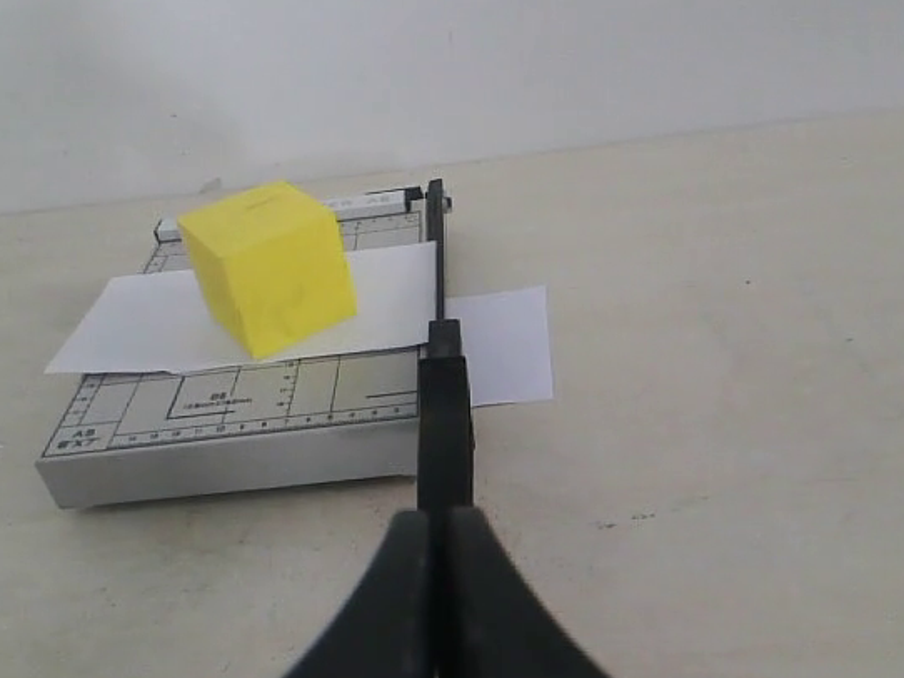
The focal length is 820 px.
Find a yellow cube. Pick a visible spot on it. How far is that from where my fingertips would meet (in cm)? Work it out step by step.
Where the fingertips would meet: at (437, 565), depth ≈ 12.0 cm
Yellow cube: at (264, 244), depth ≈ 38.5 cm
Ahead = object depth - fingertip depth = 38.5 - 12.0 = 26.5 cm
Right of the fingertips ≈ -8.2 cm
Down from the fingertips ≈ -8.0 cm
Total distance = sqrt(ahead^2 + right^2 + down^2) = sqrt(26.5^2 + (-8.2)^2 + (-8.0)^2) = 28.9 cm
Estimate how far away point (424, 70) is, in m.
0.620
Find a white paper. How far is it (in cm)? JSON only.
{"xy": [149, 323], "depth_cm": 45.2}
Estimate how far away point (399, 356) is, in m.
0.399
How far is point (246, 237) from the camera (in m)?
0.389
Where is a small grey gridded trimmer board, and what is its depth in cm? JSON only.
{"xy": [322, 419], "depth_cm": 36.8}
